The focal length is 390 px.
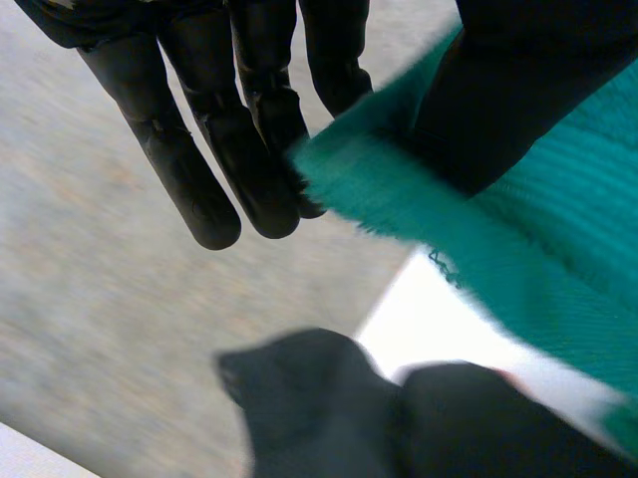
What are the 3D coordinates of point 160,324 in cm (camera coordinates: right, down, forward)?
(-21.7, 11.2, 53.1)

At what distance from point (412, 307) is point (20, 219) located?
1.652ft

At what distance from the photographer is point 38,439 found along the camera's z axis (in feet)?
1.610

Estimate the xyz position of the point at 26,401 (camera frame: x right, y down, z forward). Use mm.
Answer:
(-368, 200, 486)

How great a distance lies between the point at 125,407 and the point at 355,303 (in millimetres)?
354

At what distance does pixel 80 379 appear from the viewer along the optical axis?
19.82 inches

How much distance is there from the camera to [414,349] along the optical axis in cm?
44.6

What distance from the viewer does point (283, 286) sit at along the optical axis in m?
0.581

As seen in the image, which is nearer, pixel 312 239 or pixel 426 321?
pixel 426 321

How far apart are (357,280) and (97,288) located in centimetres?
36.6

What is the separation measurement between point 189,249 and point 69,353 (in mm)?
199

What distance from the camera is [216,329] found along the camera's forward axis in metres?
0.554

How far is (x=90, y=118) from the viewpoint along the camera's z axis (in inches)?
19.71

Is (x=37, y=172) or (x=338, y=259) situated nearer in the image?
(x=37, y=172)

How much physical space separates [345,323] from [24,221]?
452 millimetres

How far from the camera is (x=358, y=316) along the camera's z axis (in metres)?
0.610

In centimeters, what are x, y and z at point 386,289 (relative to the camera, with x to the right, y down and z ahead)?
(10.1, 7.2, 59.8)

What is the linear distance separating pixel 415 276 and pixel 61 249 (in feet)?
1.541

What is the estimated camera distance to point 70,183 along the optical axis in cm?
49.5

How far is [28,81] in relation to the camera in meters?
0.480
